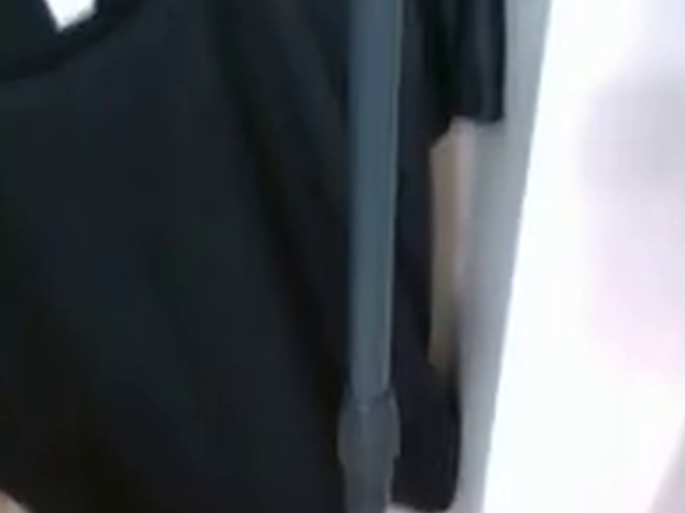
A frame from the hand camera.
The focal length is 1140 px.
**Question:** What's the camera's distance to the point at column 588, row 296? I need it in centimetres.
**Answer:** 73.1

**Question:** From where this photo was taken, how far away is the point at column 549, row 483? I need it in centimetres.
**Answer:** 86.8

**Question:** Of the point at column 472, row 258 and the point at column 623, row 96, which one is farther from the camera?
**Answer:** point at column 472, row 258

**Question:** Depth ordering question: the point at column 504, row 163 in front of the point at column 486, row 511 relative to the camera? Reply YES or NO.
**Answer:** YES

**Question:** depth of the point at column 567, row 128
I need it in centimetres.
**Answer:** 64.4

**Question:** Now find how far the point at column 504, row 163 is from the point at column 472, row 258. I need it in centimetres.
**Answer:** 11.5

